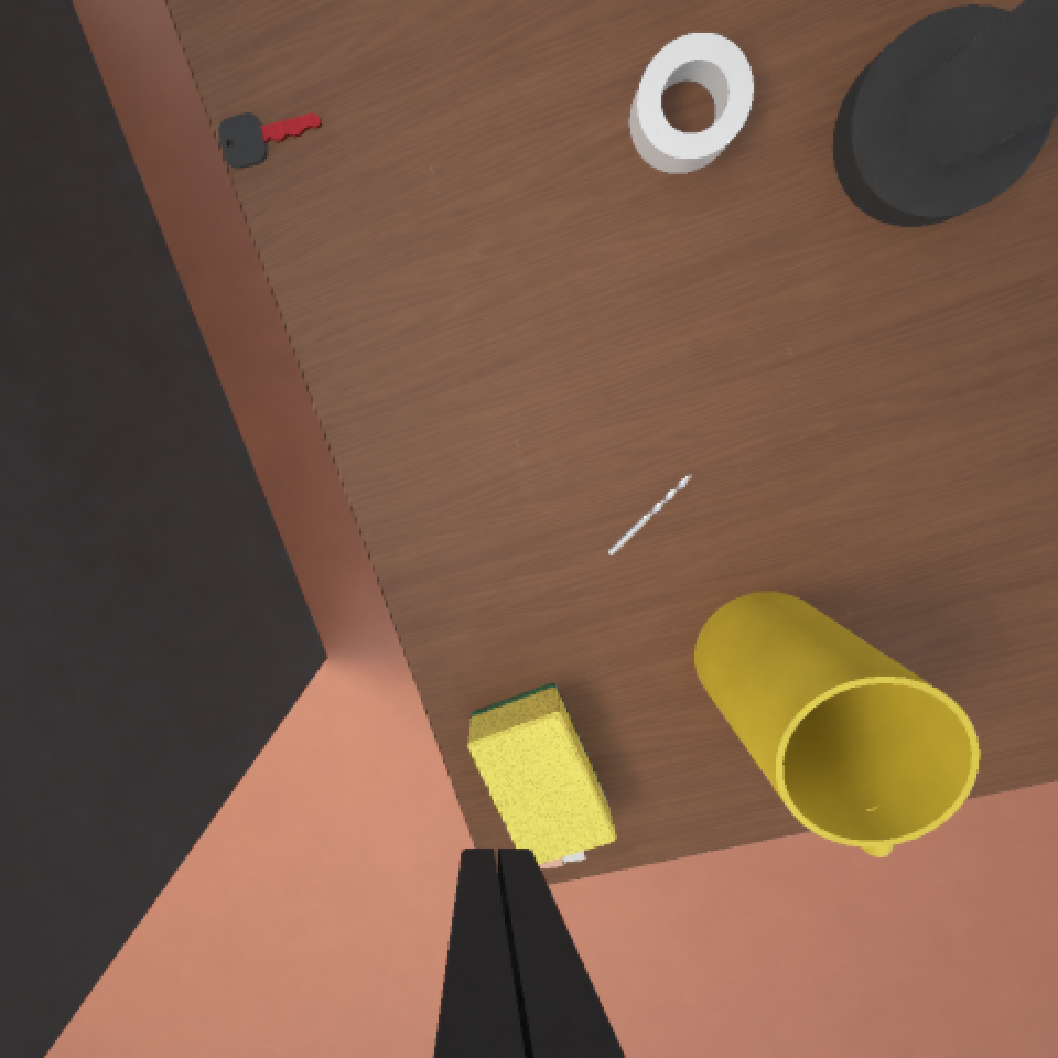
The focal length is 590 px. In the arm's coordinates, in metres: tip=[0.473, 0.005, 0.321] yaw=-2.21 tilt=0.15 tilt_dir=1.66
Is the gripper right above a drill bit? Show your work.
Drill bit: pixel (633, 530)
Spot straight below the gripper: (503, 536)
Offset right in the image ≈ 0.077 m
Offset up in the image ≈ 0.007 m
Image right, in the arm's axes = (cos(yaw), sin(yaw)) = (cos(-2.21), sin(-2.21)) = (-0.597, -0.803)
Image up, in the arm's axes = (-sin(yaw), cos(yaw)) = (0.803, -0.597)
Move = offset right · image right + offset up · image up = 0.077 · (-0.597, -0.803) + 0.007 · (0.803, -0.597) = (-0.040, -0.066) m
Target = tip + move = (0.473, 0.005) + (-0.040, -0.066) = (0.433, -0.061) m
Length of the move = √((-0.040)² + (-0.066)²) = 0.077 m
Lined up (within 0.02 m)? 0.077 ≥ 0.02, so no
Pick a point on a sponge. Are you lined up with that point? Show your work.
Sponge: pixel (541, 774)
Spot straight below the gripper: (503, 536)
Offset right in the image ≈ 0.026 m
Offset up in the image ≈ -0.134 m
Image right, in the arm's axes = (cos(yaw), sin(yaw)) = (cos(-2.21), sin(-2.21)) = (-0.597, -0.803)
Image up, in the arm's axes = (-sin(yaw), cos(yaw)) = (0.803, -0.597)
Move = offset right · image right + offset up · image up = 0.026 · (-0.597, -0.803) + (-0.134) · (0.803, -0.597) = (-0.123, 0.059) m
Target = tip + move = (0.473, 0.005) + (-0.123, 0.059) = (0.350, 0.064) m
Length of the move = √((-0.123)² + 0.059²) = 0.136 m
Lined up (within 0.02 m)? 0.136 ≥ 0.02, so no
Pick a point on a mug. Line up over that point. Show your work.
Mug: pixel (854, 739)
Spot straight below the gripper: (503, 536)
Offset right in the image ≈ 0.188 m
Offset up in the image ≈ -0.093 m
Image right, in the arm's axes = (cos(yaw), sin(yaw)) = (cos(-2.21), sin(-2.21)) = (-0.597, -0.803)
Image up, in the arm's axes = (-sin(yaw), cos(yaw)) = (0.803, -0.597)
Move = offset right · image right + offset up · image up = 0.188 · (-0.597, -0.803) + (-0.093) · (0.803, -0.597) = (-0.187, -0.095) m
Target = tip + move = (0.473, 0.005) + (-0.187, -0.095) = (0.286, -0.090) m
Length of the move = √((-0.187)² + (-0.095)²) = 0.210 m
Lined up before the move (within 0.02 m)? 0.210 ≥ 0.02, so no
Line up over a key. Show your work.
Key: pixel (258, 137)
Spot straight below the gripper: (503, 536)
Offset right in the image ≈ -0.141 m
Offset up in the image ≈ 0.222 m
Image right, in the arm's axes = (cos(yaw), sin(yaw)) = (cos(-2.21), sin(-2.21)) = (-0.597, -0.803)
Image up, in the arm's axes = (-sin(yaw), cos(yaw)) = (0.803, -0.597)
Move = offset right · image right + offset up · image up = -0.141 · (-0.597, -0.803) + 0.222 · (0.803, -0.597) = (0.262, -0.019) m
Target = tip + move = (0.473, 0.005) + (0.262, -0.019) = (0.735, -0.014) m
Length of the move = √(0.262² + (-0.019)²) = 0.263 m
Lined up before the move (within 0.02 m)? 0.263 ≥ 0.02, so no
